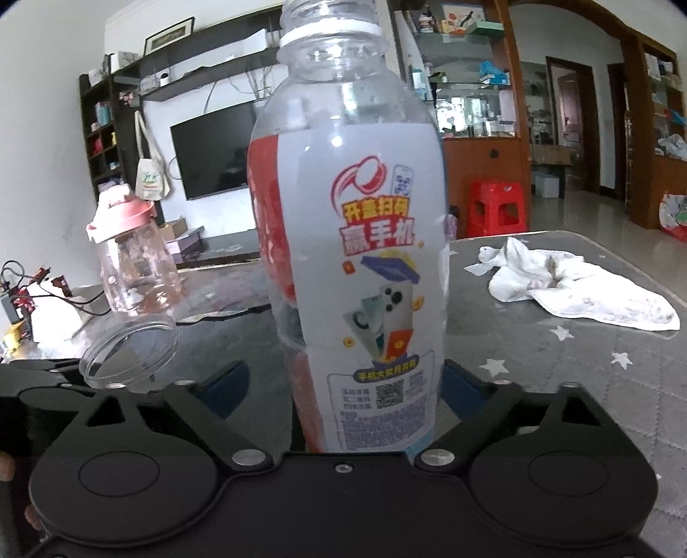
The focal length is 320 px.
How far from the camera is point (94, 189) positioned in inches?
70.12

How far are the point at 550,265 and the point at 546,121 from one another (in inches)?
165.20

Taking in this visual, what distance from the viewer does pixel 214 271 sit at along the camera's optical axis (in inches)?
20.14

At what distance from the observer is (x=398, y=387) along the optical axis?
89 mm

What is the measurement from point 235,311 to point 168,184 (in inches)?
87.67

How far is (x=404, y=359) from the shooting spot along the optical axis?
86 mm

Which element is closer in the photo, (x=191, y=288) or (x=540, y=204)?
(x=191, y=288)

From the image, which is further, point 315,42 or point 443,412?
point 443,412

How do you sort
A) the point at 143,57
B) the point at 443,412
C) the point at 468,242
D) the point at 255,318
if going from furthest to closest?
1. the point at 143,57
2. the point at 468,242
3. the point at 255,318
4. the point at 443,412

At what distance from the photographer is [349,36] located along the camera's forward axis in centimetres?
6.1

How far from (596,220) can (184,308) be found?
3503 mm

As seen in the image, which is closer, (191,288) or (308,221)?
(308,221)

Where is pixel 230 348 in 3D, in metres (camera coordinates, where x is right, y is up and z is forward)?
(-0.111, -0.059, 0.294)

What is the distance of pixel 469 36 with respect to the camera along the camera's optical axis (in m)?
1.70

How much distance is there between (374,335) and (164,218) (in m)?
2.63

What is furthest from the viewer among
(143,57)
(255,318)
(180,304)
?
(143,57)

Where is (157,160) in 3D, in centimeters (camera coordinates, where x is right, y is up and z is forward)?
(-140.1, 94.9, 196.3)

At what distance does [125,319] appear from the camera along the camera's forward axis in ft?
1.25

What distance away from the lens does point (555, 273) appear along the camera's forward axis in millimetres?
319

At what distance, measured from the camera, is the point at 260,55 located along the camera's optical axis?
155.6 cm

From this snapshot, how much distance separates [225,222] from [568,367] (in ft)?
7.88

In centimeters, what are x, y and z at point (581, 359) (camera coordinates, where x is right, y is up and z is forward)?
(19.4, -5.9, 20.8)

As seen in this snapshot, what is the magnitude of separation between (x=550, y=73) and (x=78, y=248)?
5.27 meters
